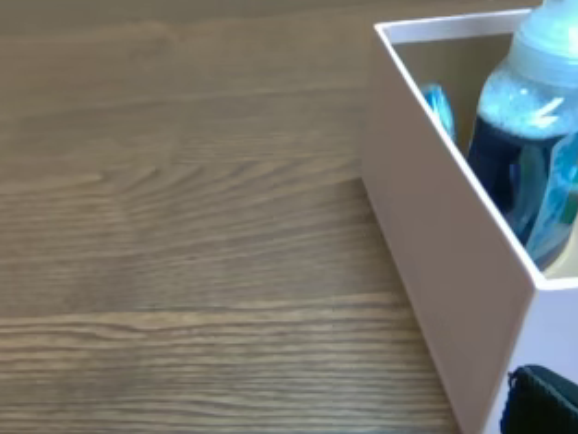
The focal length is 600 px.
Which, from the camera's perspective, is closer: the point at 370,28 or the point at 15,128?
the point at 15,128

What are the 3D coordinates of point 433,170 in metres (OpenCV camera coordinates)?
(0.058, -0.019, 0.254)

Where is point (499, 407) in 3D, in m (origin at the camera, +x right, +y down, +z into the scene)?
(0.073, 0.067, 0.227)

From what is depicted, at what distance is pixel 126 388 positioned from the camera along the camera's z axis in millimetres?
274

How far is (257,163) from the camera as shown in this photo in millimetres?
401

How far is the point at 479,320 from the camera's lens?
22.7cm

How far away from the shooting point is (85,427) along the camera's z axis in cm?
25.8

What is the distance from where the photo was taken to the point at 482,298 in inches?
8.77

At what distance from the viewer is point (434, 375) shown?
283mm

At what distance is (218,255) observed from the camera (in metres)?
0.336

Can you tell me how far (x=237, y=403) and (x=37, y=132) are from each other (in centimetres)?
27.5

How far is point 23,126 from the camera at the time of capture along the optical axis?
0.438 meters

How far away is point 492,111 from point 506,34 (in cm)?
9.0

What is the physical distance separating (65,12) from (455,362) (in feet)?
1.602

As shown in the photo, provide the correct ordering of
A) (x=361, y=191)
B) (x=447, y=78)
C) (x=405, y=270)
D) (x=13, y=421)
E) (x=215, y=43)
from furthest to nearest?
(x=215, y=43) → (x=361, y=191) → (x=447, y=78) → (x=405, y=270) → (x=13, y=421)

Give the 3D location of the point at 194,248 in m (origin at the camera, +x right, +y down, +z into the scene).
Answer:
(-0.055, 0.018, 0.341)

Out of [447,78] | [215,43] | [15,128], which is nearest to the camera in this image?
[447,78]

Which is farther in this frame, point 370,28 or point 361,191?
point 370,28

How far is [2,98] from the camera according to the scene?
0.470 m

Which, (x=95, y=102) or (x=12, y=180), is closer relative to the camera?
(x=12, y=180)

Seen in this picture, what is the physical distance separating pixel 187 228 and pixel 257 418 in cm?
12.8

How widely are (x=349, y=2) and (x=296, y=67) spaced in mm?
133

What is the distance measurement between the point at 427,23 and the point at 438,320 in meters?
0.156
